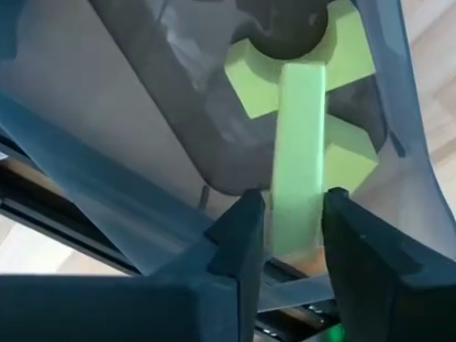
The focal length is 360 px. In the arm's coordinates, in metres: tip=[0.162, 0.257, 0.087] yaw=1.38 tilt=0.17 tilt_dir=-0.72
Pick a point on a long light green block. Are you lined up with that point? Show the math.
Long light green block: pixel (296, 155)
Spot straight below the gripper: (290, 209)
Offset right in the picture ≈ 0.000 m
Offset up in the picture ≈ 0.019 m
Picture right, in the arm's axes = (cos(yaw), sin(yaw)) = (cos(1.38), sin(1.38)) = (0.190, 0.982)
Picture up, in the arm's axes = (-sin(yaw), cos(yaw)) = (-0.982, 0.190)
Move = offset right × picture right + offset up × picture up = 0.000 × (0.190, 0.982) + 0.019 × (-0.982, 0.190) = (-0.019, 0.004) m
Target = tip + move = (0.162, 0.257) + (-0.019, 0.004) = (0.143, 0.261) m
Length of the move = √((-0.019)² + 0.004²) = 0.019 m
Lined up (within 0.02 m)? 0.019 < 0.02, so yes
